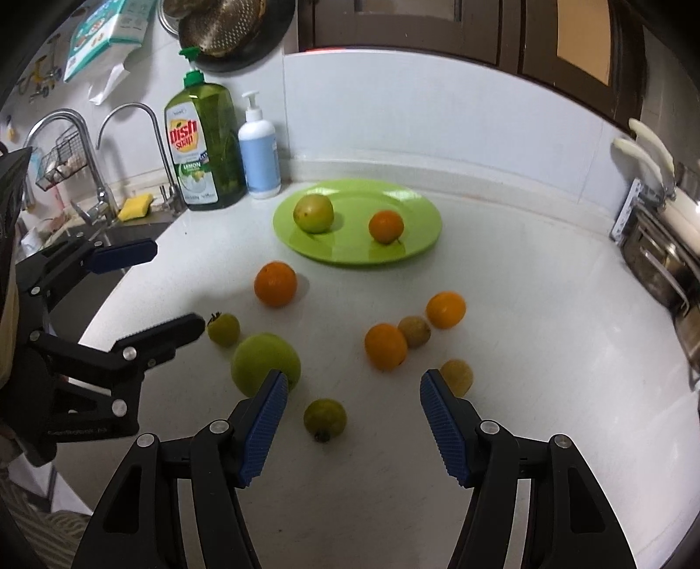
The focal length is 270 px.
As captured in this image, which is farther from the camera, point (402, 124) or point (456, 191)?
point (456, 191)

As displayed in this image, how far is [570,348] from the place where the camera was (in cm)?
21.3

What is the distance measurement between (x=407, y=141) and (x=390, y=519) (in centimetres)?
49.3

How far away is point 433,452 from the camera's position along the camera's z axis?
0.527 ft

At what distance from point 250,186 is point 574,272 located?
1.735ft

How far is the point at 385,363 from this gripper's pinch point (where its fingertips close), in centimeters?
7.0

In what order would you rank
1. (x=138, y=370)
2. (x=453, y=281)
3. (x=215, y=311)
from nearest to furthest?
(x=138, y=370) → (x=215, y=311) → (x=453, y=281)

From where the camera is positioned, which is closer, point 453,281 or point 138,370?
point 138,370

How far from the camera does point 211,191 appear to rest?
0.370 m

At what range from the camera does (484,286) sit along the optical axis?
0.273 meters

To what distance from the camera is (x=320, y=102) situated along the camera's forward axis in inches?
14.12

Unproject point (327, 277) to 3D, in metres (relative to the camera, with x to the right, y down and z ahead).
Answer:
(-0.027, -0.025, 0.280)

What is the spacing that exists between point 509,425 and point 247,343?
8.05 inches

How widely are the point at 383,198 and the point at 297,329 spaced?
0.847ft

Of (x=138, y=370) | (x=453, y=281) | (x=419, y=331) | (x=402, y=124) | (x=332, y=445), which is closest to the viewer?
(x=138, y=370)

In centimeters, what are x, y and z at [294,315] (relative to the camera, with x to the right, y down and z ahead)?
(-5.4, 1.4, 24.4)

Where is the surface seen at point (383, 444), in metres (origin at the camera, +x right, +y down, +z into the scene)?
(0.021, 0.098, 0.167)

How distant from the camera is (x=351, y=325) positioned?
0.780 feet

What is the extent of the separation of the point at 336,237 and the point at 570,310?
0.307m

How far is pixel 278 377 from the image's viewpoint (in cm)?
11.1

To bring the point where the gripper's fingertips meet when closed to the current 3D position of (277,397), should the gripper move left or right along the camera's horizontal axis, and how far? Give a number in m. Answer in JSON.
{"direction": "left", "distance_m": 0.033}

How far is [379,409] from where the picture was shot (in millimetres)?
185

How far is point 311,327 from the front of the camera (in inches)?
9.28

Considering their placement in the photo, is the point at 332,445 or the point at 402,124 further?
the point at 402,124

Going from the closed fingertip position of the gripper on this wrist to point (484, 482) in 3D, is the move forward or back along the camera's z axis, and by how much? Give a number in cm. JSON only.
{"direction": "back", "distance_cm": 7.8}

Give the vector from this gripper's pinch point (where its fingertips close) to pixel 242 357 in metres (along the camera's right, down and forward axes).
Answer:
(-0.074, 0.001, 0.036)

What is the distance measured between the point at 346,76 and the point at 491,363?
17.61 inches
